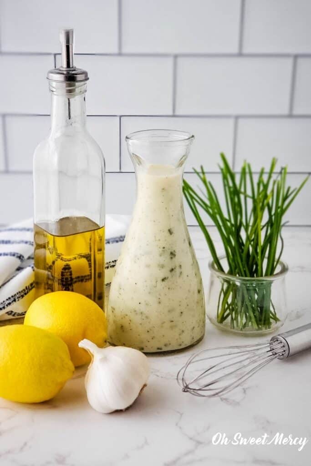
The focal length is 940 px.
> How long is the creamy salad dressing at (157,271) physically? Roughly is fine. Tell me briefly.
End to end, the creamy salad dressing at (157,271) spans about 0.16m.
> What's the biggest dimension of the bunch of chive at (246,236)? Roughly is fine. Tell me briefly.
The estimated length of the bunch of chive at (246,236) is 0.15m.
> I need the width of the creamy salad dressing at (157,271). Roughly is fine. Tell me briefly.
The real width of the creamy salad dressing at (157,271) is roughly 0.07m.
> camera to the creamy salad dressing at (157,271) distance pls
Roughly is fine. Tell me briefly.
The range from the camera to the creamy salad dressing at (157,271) is 0.79m.
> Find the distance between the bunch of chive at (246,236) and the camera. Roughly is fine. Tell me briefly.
The bunch of chive at (246,236) lies at roughly 0.82m from the camera.
